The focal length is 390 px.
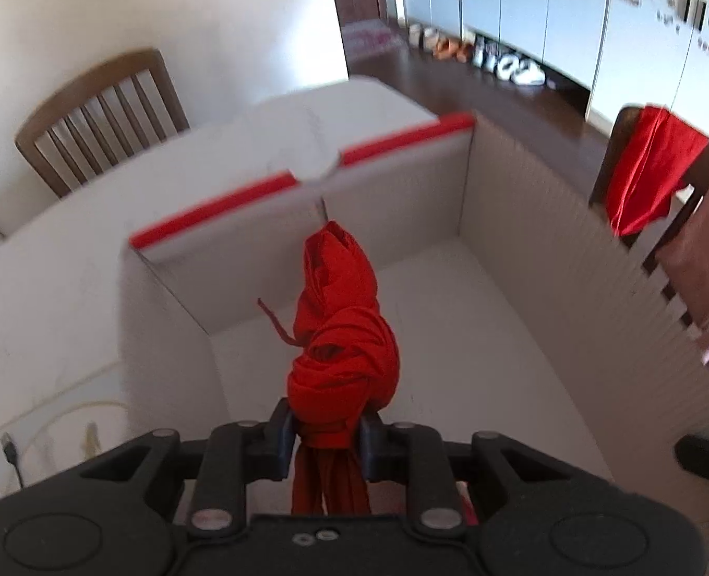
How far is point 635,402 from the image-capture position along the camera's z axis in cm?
14.7

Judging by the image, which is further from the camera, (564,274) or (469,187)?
(469,187)

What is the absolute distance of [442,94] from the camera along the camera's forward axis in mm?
1775

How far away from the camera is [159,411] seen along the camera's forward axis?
0.479 ft

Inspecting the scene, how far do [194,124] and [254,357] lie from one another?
1.05 m

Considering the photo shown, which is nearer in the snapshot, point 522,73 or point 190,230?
point 190,230

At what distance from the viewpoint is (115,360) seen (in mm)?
260

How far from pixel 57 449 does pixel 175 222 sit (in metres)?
0.22

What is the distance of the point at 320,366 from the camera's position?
127mm

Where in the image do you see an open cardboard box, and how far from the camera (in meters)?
(545, 232), 0.182 meters

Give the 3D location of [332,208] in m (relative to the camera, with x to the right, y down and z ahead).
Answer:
(-0.012, -0.044, 0.214)

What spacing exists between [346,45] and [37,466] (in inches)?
106.43

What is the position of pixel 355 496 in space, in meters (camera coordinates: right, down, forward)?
(0.001, 0.068, 0.114)

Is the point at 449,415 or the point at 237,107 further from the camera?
the point at 237,107

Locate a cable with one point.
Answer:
[11, 451]

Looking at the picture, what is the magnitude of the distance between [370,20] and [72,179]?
2557mm

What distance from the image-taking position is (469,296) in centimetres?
25.5

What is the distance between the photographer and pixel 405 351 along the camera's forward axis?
239mm

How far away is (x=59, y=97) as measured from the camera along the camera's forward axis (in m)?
0.67
